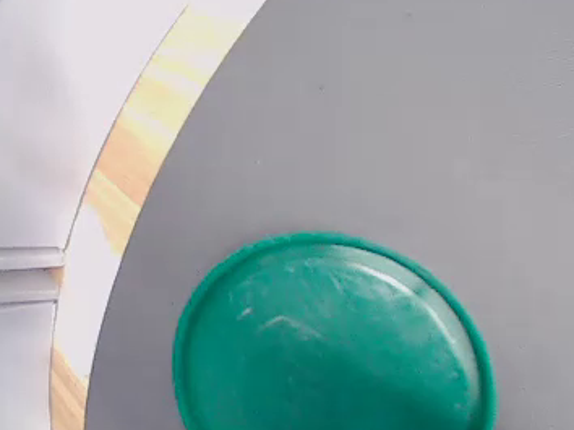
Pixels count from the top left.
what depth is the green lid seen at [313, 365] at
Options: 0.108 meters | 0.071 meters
0.108 meters
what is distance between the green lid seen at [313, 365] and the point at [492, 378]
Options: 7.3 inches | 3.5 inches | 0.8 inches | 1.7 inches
1.7 inches
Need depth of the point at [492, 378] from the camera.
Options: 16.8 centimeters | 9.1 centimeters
9.1 centimeters
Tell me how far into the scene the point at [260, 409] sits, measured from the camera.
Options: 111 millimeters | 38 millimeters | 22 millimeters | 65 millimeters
111 millimeters
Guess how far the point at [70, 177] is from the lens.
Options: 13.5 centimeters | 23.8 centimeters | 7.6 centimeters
13.5 centimeters
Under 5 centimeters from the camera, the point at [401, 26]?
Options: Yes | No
No
